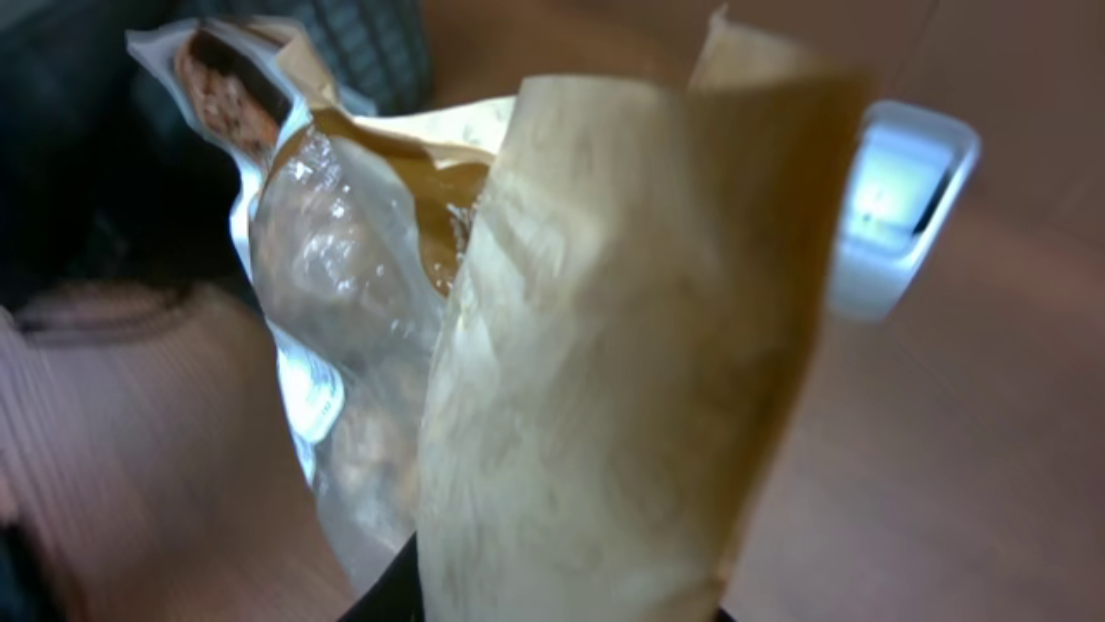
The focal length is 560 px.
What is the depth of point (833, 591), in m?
0.351
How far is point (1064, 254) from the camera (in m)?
0.427
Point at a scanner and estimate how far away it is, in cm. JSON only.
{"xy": [898, 208], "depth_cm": 38.8}
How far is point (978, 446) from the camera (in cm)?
37.7
